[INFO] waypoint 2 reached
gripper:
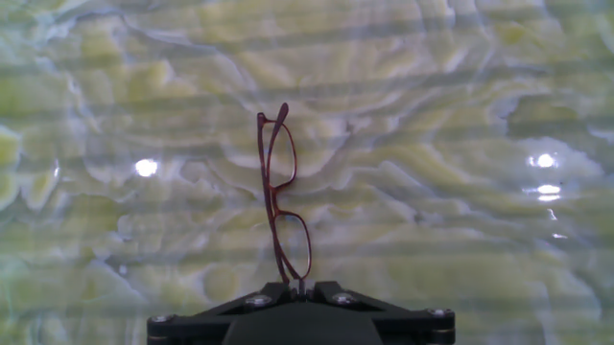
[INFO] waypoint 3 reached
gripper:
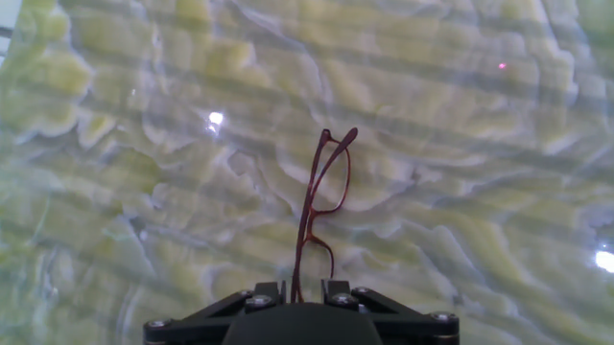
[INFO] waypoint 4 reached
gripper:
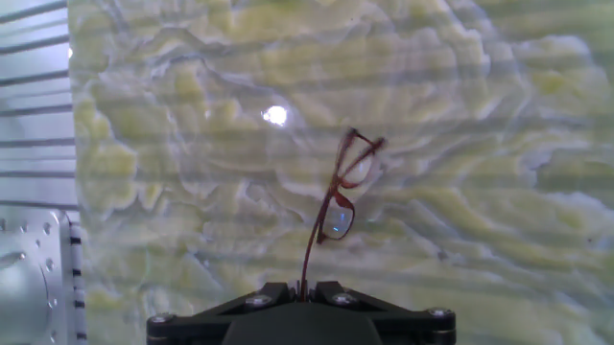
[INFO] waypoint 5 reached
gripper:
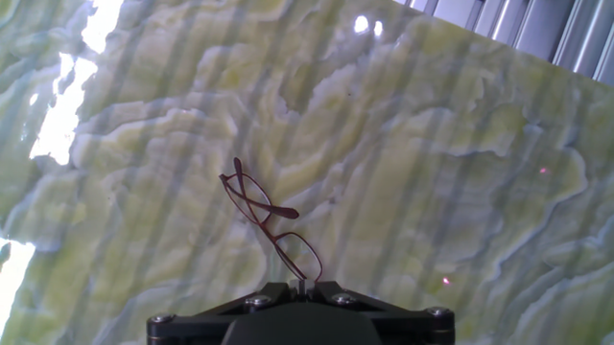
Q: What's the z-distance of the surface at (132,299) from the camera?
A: ~38.7 centimetres.
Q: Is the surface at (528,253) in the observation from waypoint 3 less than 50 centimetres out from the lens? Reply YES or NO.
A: YES.
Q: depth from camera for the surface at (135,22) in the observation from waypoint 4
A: ~44.7 centimetres.
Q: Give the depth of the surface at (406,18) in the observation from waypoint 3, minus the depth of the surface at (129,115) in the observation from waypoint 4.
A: -16.9 centimetres.
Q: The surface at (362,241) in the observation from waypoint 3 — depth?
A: ~28.7 centimetres.
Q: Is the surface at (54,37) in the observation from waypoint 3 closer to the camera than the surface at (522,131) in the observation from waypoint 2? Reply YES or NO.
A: NO.
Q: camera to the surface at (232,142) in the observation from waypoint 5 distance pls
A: ~38.7 centimetres.
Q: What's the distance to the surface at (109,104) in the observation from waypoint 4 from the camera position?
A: ~47.2 centimetres.
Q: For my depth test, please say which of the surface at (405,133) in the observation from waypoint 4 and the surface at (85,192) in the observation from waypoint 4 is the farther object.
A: The surface at (85,192) in the observation from waypoint 4.
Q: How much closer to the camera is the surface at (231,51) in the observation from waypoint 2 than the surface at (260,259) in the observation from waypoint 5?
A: 5.8 centimetres.
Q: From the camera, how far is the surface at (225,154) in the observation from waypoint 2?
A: ~32.8 centimetres.
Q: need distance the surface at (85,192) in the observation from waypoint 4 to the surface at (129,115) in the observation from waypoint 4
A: ~11.2 centimetres.
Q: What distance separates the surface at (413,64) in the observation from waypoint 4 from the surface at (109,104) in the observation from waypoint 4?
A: ~32.8 centimetres.
